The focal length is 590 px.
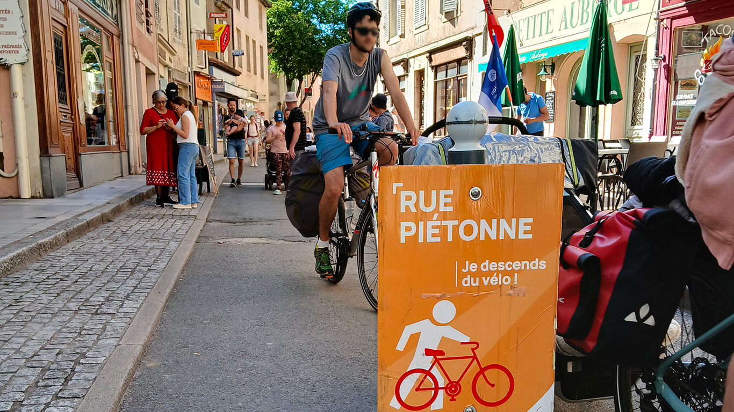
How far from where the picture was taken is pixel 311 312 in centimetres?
391

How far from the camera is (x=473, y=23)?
59.1ft

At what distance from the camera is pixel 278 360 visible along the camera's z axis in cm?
309

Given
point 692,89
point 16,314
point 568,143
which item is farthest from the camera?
point 692,89

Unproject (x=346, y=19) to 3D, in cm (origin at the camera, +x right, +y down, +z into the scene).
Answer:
(-12, -115, 362)

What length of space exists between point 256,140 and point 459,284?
66.1 feet

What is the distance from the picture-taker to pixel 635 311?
1830mm

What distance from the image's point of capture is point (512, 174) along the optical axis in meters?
1.80

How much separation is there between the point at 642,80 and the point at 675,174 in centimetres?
1150

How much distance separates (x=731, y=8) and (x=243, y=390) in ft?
35.3

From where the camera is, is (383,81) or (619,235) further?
(383,81)

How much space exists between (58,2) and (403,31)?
660 inches

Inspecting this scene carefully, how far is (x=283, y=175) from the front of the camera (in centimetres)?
1135

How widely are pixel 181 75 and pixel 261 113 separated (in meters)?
17.0

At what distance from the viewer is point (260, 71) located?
43250 millimetres

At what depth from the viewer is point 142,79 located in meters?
15.6

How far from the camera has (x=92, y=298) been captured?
13.1 feet

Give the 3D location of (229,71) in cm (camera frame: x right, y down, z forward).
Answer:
(-775, -759, 3300)

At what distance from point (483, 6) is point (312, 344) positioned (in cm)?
1600

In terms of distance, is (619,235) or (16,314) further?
(16,314)

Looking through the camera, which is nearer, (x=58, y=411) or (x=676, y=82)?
(x=58, y=411)

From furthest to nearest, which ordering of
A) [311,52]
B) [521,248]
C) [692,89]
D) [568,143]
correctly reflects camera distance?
[311,52]
[692,89]
[568,143]
[521,248]

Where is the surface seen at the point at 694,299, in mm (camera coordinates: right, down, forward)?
(1090, 312, 1954)
